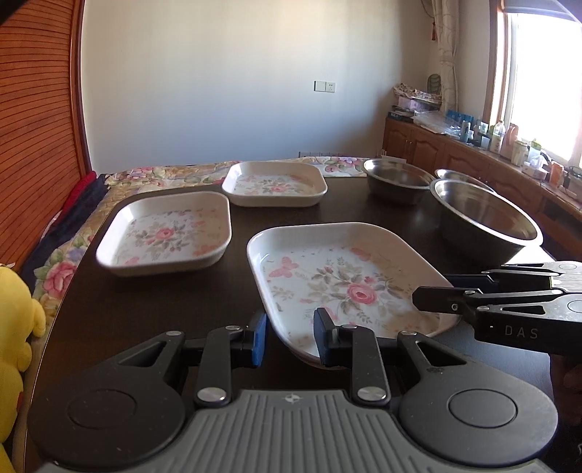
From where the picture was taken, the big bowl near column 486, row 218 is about 34.0 centimeters away.
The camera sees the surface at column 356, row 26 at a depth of 149.6 centimeters.
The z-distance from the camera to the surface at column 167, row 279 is 24.1 centimeters.
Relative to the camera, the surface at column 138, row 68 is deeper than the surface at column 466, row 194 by 97.8 centimeters.
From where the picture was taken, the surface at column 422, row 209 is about 39.3 centimeters away.
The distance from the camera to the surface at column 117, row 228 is 27.7 centimeters.
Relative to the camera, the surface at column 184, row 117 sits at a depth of 165.8 centimeters.
